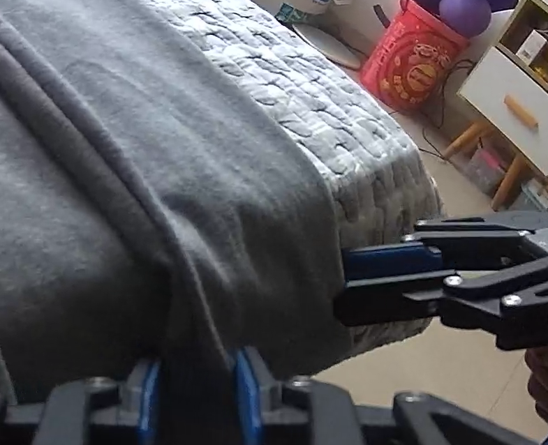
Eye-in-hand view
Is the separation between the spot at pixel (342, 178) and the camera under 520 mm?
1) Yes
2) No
1)
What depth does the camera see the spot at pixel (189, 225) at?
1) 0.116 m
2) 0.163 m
2)
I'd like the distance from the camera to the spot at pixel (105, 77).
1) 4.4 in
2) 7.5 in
2)
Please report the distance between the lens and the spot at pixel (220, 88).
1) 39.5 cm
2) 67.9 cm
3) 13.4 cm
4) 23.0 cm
4)
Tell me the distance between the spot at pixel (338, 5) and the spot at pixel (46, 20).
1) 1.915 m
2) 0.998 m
1)
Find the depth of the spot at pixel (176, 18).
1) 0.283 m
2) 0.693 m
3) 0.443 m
1)
